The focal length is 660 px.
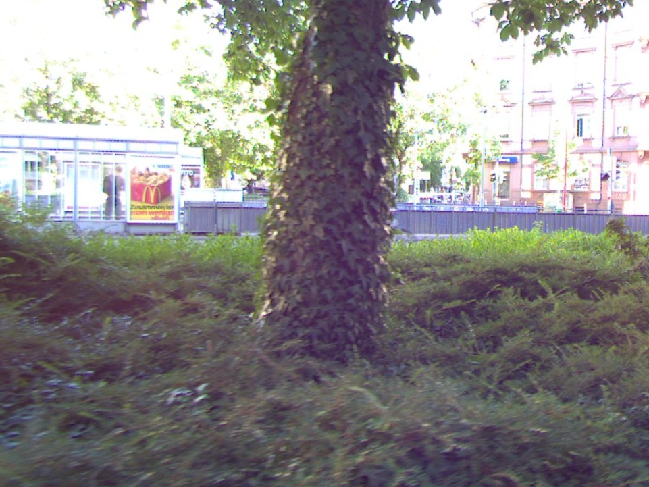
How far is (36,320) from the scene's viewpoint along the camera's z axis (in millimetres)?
5680

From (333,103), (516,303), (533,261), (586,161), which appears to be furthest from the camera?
(586,161)

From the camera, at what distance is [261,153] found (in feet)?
13.8

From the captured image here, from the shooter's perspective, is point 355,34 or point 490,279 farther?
point 490,279

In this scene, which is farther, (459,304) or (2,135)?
(2,135)

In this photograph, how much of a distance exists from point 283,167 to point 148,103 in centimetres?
3641

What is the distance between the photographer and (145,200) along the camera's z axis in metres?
19.6

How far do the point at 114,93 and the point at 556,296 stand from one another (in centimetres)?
3475

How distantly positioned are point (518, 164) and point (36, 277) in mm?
48041

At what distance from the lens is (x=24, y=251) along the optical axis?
19.4 ft

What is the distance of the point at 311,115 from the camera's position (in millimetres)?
3915

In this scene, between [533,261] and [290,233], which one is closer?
[290,233]

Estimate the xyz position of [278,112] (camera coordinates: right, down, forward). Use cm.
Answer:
(-26, -75, 406)

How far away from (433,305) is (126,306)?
2.31 m

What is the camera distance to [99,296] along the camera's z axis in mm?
5440

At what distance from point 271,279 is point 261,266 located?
0.30 ft

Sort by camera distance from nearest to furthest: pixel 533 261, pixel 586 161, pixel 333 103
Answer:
pixel 333 103
pixel 533 261
pixel 586 161

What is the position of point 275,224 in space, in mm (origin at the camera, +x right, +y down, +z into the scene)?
(-269, -107, 3973)

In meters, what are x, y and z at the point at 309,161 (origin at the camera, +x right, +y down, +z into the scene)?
(-0.08, -0.46, 3.91)

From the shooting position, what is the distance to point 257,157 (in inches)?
166

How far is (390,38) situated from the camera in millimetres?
4660

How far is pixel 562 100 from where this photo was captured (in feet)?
155

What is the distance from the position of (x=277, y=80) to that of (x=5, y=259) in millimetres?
3012
